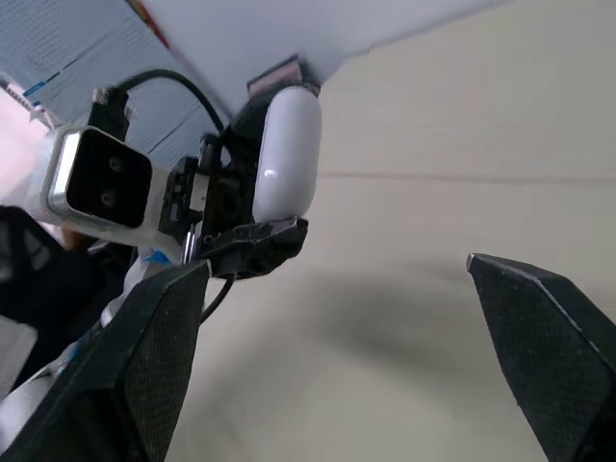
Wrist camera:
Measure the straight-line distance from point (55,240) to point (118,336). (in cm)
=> 124.3 cm
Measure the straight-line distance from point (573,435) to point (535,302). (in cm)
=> 2.4 cm
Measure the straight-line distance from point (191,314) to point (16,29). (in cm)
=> 126.7 cm
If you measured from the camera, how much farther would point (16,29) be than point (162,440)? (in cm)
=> 88.9 cm
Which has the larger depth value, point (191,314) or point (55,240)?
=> point (55,240)
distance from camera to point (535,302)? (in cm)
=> 7.4 cm
